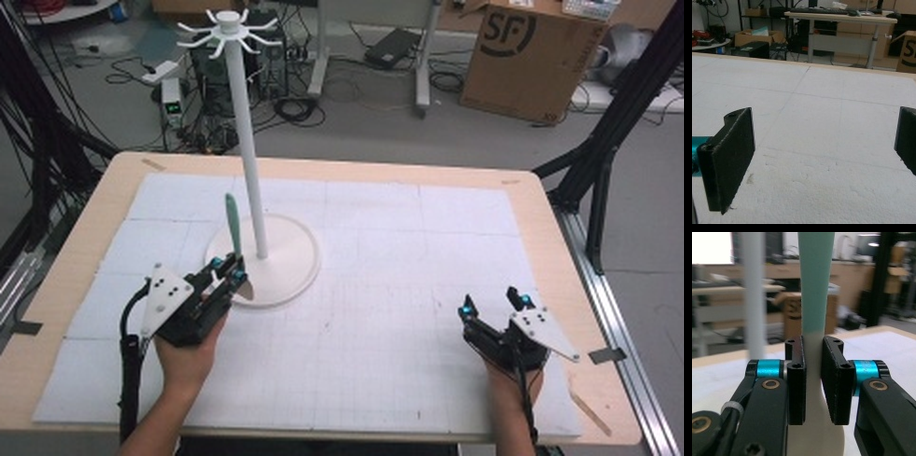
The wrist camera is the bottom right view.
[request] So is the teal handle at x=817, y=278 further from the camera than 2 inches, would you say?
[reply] yes
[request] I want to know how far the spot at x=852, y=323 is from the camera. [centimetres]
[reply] 245.5 centimetres
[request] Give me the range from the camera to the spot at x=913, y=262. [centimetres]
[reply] 330.7 centimetres
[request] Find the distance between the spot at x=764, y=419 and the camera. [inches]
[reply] 2.1 inches
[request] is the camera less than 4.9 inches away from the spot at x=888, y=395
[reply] yes
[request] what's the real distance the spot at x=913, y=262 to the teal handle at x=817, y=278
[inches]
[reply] 152.6 inches
